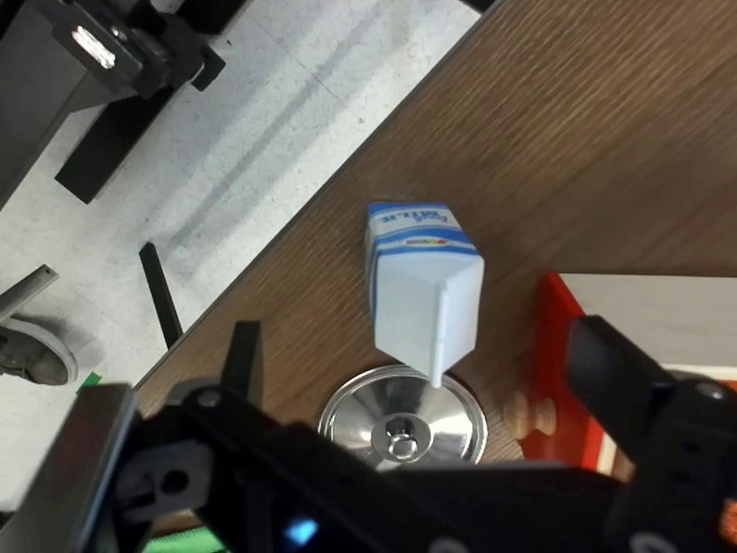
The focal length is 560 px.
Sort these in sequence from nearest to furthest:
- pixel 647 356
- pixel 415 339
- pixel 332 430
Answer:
pixel 647 356, pixel 415 339, pixel 332 430

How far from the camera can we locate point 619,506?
0.078 metres

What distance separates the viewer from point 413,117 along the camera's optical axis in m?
0.269

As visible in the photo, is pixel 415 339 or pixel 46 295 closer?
pixel 415 339

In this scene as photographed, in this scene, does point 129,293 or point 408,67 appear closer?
point 408,67

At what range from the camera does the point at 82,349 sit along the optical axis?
113.5cm

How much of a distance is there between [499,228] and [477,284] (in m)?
0.081

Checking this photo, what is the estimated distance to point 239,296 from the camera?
0.303 metres

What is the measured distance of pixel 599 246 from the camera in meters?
0.295

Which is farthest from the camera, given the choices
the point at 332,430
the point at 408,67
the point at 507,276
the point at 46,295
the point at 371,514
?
the point at 46,295

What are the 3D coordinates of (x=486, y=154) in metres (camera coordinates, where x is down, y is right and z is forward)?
(-0.058, 0.056, 0.276)

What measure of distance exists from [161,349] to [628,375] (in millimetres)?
1133

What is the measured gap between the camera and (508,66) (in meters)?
0.261

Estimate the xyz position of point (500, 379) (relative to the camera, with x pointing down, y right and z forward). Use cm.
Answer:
(5.8, 7.4, 32.5)

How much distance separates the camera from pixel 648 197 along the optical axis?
28.6cm

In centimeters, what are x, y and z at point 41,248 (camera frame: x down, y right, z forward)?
(-5.4, -63.4, 104.8)

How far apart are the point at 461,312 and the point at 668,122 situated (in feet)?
0.474

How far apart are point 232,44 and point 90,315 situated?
0.603 metres

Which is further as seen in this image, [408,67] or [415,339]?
[408,67]

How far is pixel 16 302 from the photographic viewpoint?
1.477 ft

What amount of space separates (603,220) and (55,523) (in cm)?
27.4

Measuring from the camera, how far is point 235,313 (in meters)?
0.307

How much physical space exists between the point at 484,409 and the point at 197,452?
251mm
